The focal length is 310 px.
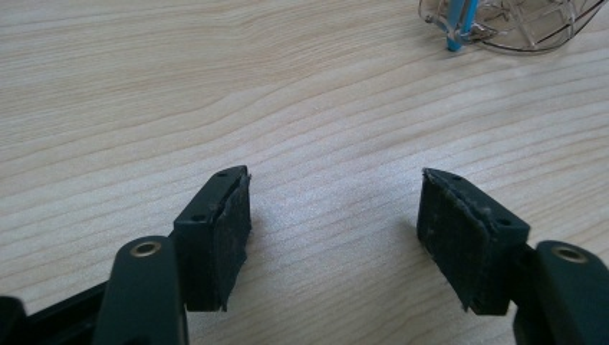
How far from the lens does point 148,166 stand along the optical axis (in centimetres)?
11.9

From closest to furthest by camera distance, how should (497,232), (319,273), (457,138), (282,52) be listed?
1. (497,232)
2. (319,273)
3. (457,138)
4. (282,52)

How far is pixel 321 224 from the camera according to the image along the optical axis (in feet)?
0.352

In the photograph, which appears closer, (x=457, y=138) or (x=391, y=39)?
(x=457, y=138)

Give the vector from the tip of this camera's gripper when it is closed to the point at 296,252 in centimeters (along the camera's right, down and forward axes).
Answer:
(-1.3, 2.0, -1.0)

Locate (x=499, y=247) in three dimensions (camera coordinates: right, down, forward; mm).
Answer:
(40, 15, 63)

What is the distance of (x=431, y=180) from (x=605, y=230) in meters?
0.075

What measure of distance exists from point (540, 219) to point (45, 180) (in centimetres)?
18.1

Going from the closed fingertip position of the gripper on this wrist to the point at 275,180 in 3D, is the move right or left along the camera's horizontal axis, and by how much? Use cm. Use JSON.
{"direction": "left", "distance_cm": 2.1}

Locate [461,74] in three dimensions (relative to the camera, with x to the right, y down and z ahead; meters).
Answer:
(0.075, -0.046, 0.145)

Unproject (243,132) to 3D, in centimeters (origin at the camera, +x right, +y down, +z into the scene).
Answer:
(-2.4, -1.6, 12.7)

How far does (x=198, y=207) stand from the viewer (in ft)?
0.231

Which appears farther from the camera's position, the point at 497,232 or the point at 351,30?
the point at 351,30

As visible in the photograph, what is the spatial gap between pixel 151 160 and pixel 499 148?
13.8cm

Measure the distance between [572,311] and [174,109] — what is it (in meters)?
0.137

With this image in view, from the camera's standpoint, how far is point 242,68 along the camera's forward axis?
0.479 feet

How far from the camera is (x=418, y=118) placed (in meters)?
0.131

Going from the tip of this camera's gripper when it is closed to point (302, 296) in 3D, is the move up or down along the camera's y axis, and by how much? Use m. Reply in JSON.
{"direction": "down", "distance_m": 0.032}

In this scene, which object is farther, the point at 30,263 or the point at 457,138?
the point at 457,138

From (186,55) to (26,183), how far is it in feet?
0.276

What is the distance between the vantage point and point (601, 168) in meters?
0.120

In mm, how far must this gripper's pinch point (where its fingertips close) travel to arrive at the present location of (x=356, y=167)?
15

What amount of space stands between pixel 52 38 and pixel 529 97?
23.2cm

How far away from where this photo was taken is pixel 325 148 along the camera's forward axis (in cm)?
12.3

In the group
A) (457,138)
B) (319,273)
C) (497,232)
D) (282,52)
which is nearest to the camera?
(497,232)

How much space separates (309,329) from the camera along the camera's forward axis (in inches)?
3.57

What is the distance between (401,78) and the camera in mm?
143
